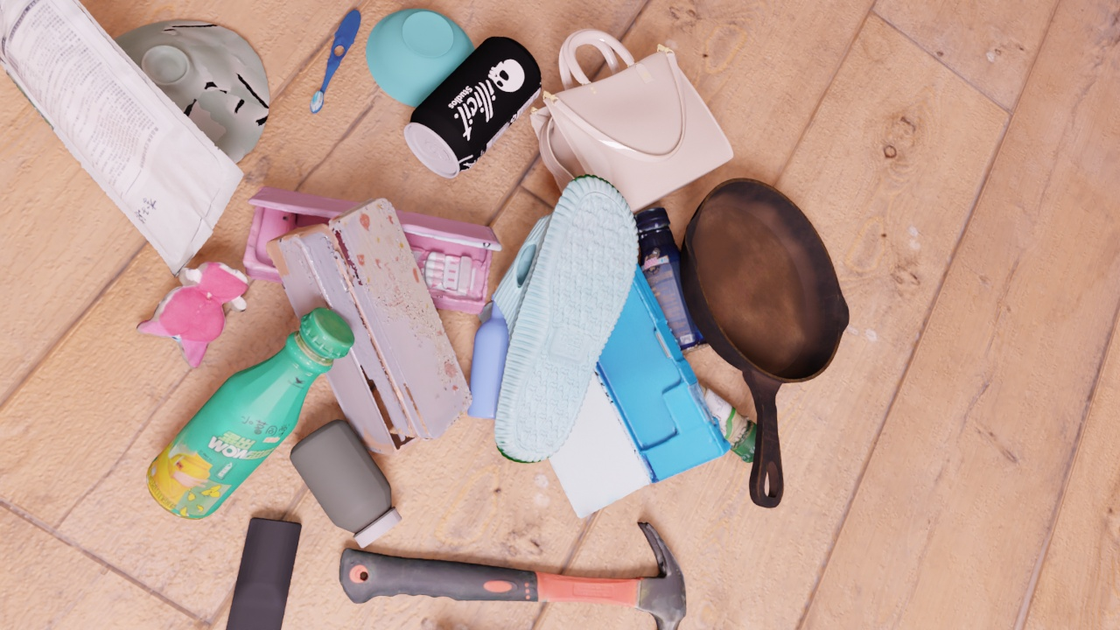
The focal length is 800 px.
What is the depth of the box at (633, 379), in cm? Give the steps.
Endpoints: (636, 271), (726, 453)
True span ≈ 20.8 cm
Span in pixels = √((726 - 636)² + (453 - 271)²) = 203 px
Distance from the camera = focal length × true span / span in pixels = 800 × 20.8 / 203 = 82.0 cm
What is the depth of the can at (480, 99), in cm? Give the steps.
Endpoints: (529, 52), (421, 162)
True span ≈ 16.1 cm
Span in pixels = √((529 - 421)² + (162 - 52)²) = 154 px
Distance from the camera = focal length × true span / span in pixels = 800 × 16.1 / 154 = 83.6 cm
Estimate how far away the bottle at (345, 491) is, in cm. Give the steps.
Endpoints: (314, 431), (383, 535)
True span ≈ 11.2 cm
Span in pixels = √((383 - 314)² + (535 - 431)²) = 125 px
Distance from the camera = focal length × true span / span in pixels = 800 × 11.2 / 125 = 71.7 cm
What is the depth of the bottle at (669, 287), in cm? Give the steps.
Endpoints: (645, 209), (686, 350)
True span ≈ 15.8 cm
Span in pixels = √((686 - 645)² + (350 - 209)²) = 147 px
Distance from the camera = focal length × true span / span in pixels = 800 × 15.8 / 147 = 86.0 cm
